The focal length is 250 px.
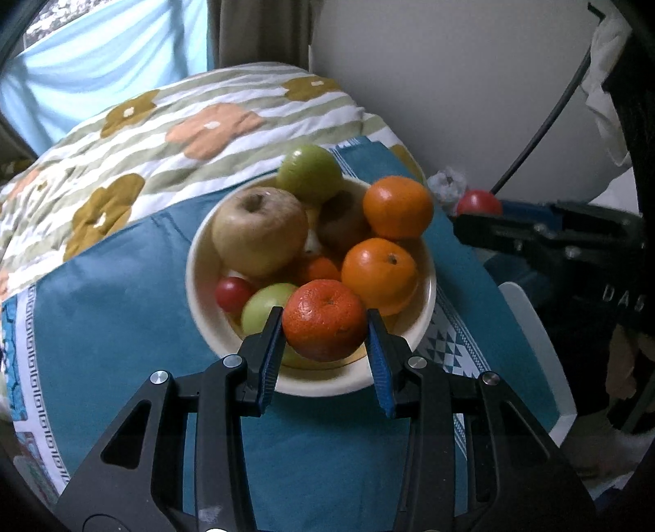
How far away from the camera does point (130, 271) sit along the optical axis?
190 millimetres

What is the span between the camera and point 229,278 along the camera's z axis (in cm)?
17.0

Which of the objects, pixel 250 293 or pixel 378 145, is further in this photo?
pixel 378 145

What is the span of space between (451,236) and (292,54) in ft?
4.346

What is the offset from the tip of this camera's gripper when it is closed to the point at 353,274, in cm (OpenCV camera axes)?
(1.8, -1.8, 4.1)

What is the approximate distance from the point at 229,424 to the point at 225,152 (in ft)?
2.096

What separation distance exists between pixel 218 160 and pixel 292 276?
1.667ft

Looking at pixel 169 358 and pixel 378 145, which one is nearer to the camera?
pixel 169 358

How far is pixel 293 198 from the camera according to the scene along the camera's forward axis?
177 millimetres

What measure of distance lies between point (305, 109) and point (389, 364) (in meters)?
0.767

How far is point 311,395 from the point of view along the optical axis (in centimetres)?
13.4

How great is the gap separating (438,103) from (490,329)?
0.728 metres

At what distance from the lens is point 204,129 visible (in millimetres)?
593

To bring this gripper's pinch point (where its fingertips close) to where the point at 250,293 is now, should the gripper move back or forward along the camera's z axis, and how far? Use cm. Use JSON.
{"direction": "forward", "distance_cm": 3.8}

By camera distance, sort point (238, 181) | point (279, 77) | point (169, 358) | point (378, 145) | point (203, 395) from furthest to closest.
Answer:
point (279, 77) → point (238, 181) → point (378, 145) → point (169, 358) → point (203, 395)

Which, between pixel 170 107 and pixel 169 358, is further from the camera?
pixel 170 107

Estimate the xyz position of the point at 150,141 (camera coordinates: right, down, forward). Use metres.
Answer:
(-0.513, -0.313, 0.549)

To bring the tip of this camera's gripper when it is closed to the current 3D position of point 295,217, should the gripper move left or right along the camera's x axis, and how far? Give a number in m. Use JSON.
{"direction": "left", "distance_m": 0.021}

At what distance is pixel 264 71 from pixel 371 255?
3.409ft

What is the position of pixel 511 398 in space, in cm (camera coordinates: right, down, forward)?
(5.4, 4.4, 5.0)

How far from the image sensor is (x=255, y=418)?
0.146 meters

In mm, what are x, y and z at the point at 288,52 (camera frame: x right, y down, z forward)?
(-205, -1039, 1014)

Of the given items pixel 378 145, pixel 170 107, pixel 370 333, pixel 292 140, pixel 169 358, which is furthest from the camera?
pixel 170 107

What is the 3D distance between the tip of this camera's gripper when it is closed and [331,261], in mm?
71

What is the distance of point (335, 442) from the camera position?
0.144 m

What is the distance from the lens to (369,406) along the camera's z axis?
0.529ft

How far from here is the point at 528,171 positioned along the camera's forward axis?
502mm
